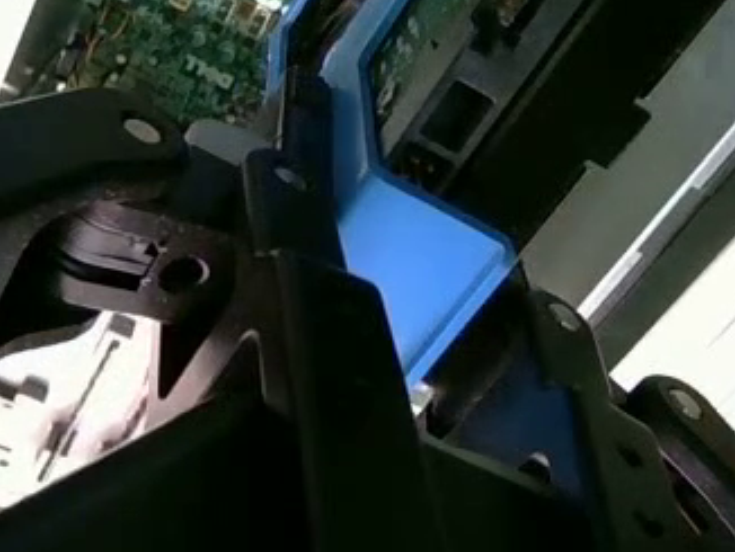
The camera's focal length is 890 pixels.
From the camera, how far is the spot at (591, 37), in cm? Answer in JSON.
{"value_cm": 12.1}
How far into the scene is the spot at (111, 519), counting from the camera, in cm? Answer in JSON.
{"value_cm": 6.8}
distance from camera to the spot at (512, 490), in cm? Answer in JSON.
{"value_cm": 9.4}
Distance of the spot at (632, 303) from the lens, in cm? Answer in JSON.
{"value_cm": 34.9}
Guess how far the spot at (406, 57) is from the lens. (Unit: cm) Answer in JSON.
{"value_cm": 14.4}
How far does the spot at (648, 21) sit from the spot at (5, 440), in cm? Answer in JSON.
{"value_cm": 56.1}
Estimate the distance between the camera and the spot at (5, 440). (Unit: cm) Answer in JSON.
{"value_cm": 58.5}
